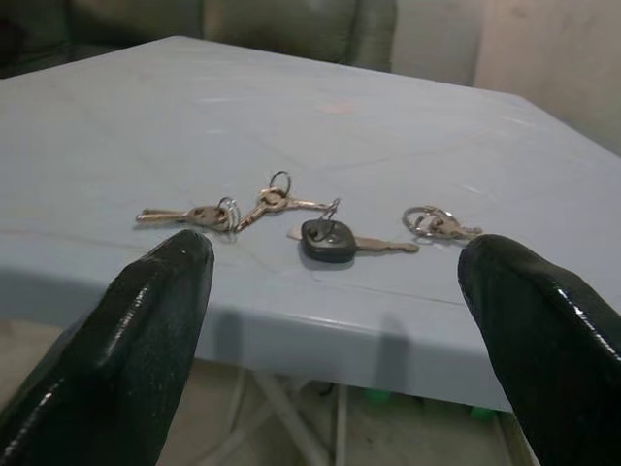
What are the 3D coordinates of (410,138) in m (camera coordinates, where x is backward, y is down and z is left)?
(-0.454, -0.101, -0.116)

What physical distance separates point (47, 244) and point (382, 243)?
7.19 inches

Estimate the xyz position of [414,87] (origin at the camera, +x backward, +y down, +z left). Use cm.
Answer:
(-73.3, -25.7, -19.5)

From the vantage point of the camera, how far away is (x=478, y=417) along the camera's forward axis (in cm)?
95.5

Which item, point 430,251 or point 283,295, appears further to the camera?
point 430,251

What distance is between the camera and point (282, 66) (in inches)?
29.56

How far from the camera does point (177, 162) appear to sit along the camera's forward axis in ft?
1.020

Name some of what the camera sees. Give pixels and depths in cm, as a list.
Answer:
- black-headed key (330, 240): 22.0 cm
- silver keys (230, 212): 24.4 cm

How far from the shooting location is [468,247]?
0.324ft

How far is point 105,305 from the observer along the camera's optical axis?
64 mm

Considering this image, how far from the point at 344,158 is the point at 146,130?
0.613ft

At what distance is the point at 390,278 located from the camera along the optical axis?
0.213 m

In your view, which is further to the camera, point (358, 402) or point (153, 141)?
point (358, 402)

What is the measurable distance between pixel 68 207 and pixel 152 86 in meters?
0.320

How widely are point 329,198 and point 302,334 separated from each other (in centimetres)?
12.9

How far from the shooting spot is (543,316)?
0.070 m

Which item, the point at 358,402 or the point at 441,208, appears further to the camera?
the point at 358,402

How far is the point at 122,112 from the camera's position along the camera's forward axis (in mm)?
404
